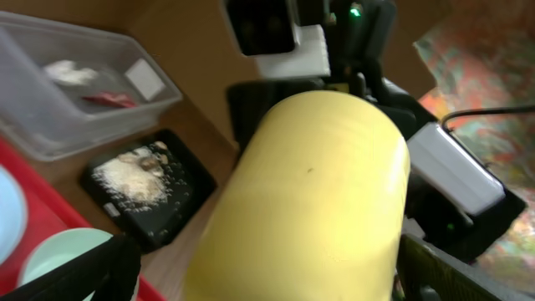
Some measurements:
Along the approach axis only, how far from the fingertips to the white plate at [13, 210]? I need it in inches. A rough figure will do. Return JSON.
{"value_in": 7}
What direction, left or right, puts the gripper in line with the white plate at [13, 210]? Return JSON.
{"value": "left"}
